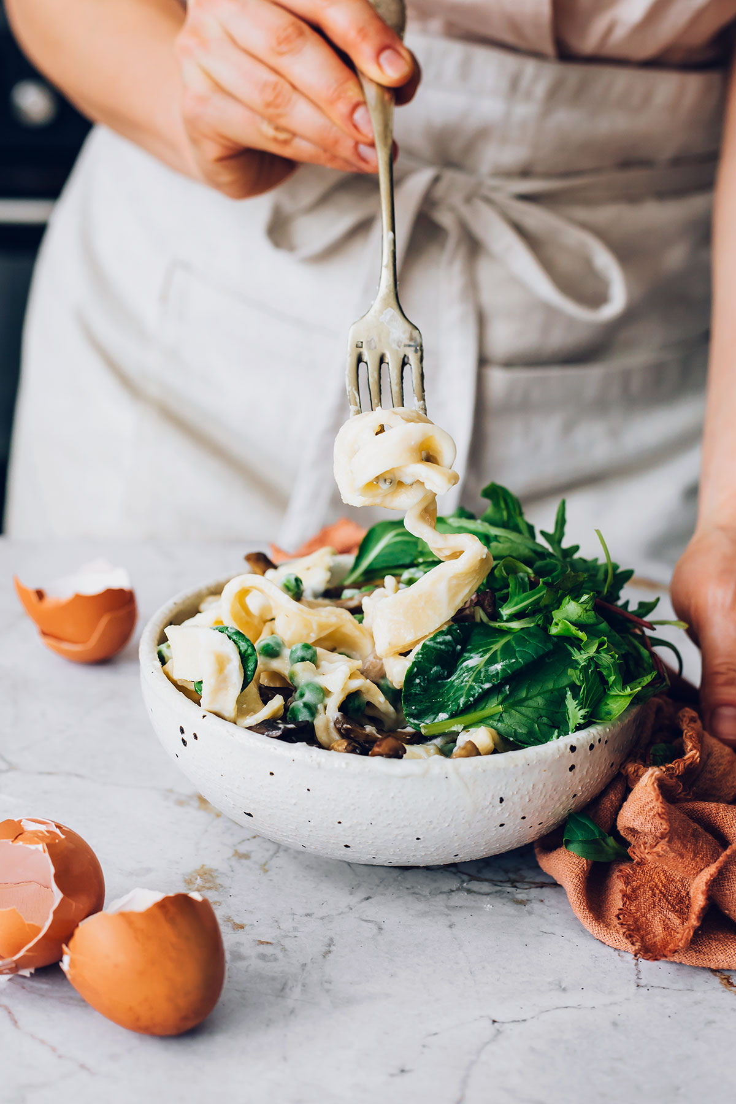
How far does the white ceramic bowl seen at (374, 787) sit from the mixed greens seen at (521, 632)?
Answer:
~3.2 in
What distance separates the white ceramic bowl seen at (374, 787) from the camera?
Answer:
~18.7 in
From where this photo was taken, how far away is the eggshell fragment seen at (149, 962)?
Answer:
~17.2 in
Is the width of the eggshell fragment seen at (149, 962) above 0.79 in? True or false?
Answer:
true
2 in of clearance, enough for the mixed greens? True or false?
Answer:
false
